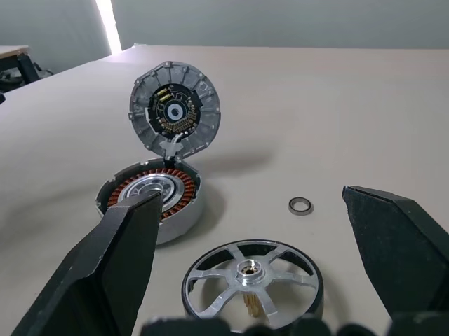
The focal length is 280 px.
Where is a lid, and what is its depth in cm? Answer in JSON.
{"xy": [175, 115], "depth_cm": 26.5}
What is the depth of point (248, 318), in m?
0.17
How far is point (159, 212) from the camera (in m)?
0.10
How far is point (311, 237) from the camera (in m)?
0.21
